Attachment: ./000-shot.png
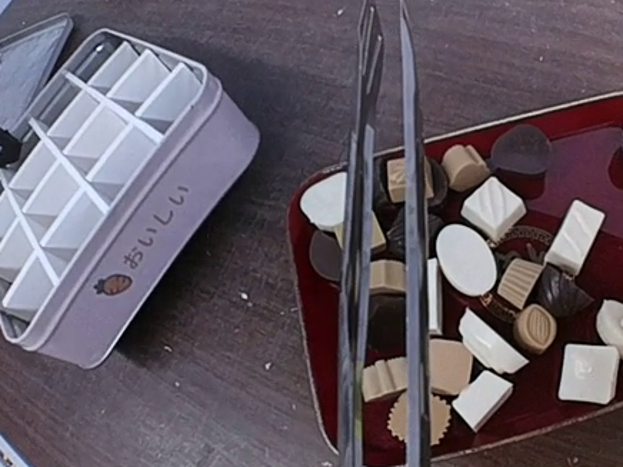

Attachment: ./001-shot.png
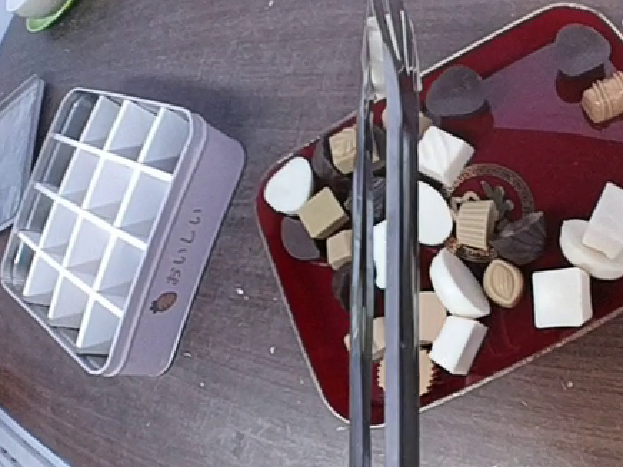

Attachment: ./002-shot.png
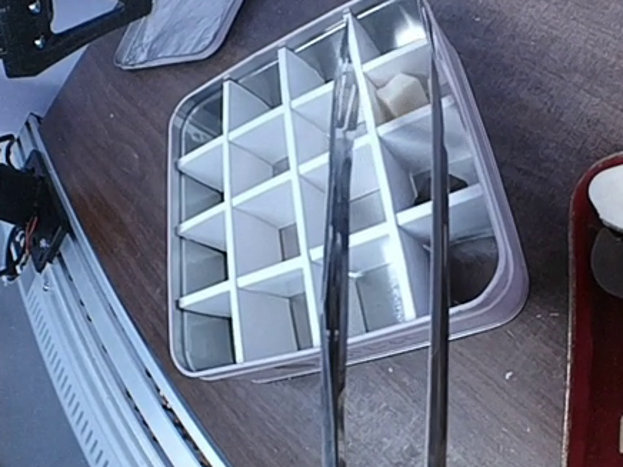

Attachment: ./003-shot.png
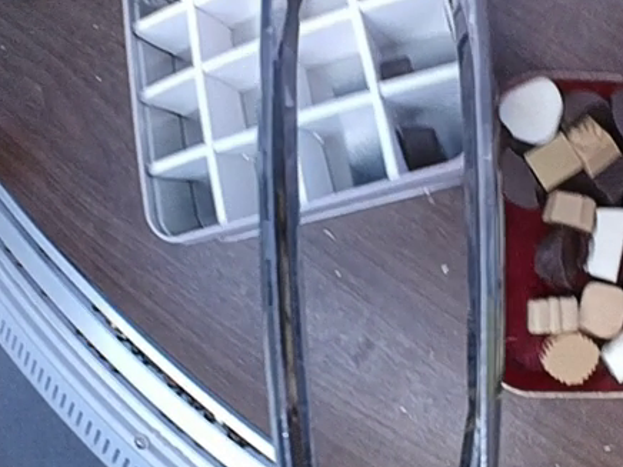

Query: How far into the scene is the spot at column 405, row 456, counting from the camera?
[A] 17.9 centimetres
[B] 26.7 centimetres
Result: B
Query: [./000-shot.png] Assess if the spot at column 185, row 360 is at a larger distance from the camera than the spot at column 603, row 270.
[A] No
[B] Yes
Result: B
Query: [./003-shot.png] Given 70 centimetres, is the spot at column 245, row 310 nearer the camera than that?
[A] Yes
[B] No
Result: A
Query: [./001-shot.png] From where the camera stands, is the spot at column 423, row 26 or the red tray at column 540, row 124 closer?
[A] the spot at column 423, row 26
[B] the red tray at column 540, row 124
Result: B
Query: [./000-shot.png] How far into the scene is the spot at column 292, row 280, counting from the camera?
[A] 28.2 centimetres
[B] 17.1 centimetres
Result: A
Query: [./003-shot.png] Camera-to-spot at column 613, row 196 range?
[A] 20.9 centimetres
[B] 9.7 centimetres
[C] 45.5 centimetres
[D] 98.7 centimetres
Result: A
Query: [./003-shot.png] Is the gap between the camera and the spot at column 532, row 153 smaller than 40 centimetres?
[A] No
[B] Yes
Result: B
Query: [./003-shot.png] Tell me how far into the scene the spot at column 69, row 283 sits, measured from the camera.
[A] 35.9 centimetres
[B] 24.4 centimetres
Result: A
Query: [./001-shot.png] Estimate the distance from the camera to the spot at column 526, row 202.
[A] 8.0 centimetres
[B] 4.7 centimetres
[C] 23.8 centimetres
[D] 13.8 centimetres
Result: C
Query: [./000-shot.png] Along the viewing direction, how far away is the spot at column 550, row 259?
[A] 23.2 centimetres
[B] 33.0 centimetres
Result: A
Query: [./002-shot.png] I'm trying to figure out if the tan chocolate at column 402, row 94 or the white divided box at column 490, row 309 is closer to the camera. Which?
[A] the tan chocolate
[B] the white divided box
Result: B
